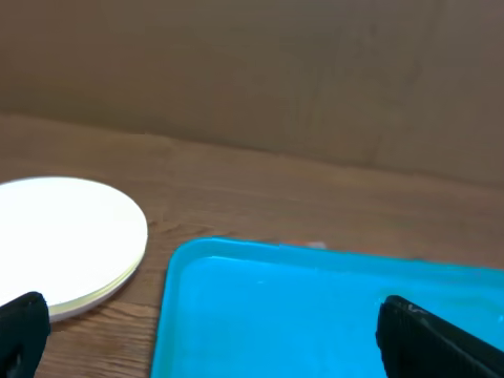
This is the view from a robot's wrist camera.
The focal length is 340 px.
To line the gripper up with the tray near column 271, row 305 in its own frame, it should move 5.4 cm to the right and 16.2 cm down.
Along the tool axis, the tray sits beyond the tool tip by 16.5 cm.
